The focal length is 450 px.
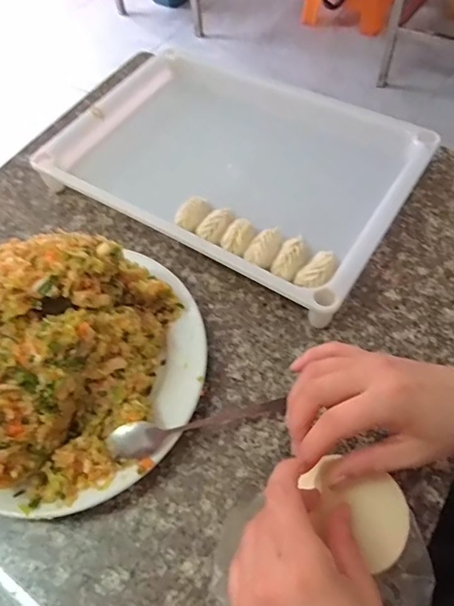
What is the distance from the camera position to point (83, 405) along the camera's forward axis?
36.1 cm

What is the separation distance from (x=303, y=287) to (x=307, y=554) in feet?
0.764

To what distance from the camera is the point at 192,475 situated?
1.207 feet

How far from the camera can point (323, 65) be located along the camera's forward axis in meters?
1.814

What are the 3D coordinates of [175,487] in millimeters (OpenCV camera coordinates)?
(-41, 147, 364)

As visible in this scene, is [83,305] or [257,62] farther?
[257,62]

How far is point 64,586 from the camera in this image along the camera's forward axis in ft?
1.094

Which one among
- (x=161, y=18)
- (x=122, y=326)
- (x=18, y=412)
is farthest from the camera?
(x=161, y=18)

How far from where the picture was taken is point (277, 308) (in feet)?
1.450

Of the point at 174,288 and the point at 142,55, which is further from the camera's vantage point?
the point at 142,55

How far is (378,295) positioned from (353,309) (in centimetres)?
3.0

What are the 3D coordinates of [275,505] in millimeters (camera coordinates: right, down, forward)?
(26, 106, 238)

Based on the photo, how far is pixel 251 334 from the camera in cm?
42.9

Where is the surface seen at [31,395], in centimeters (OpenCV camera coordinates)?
(-13.9, 6.6, 32.3)

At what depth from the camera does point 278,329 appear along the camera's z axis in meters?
0.431

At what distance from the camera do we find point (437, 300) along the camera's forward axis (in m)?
0.434

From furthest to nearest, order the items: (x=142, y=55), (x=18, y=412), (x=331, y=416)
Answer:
(x=142, y=55) > (x=18, y=412) > (x=331, y=416)

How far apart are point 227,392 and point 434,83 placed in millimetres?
1791

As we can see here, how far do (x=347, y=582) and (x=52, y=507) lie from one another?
8.70 inches

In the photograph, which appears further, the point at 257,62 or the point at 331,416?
the point at 257,62

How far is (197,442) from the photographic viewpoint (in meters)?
0.382

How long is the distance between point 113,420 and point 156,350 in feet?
0.247

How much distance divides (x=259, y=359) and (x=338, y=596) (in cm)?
22.1
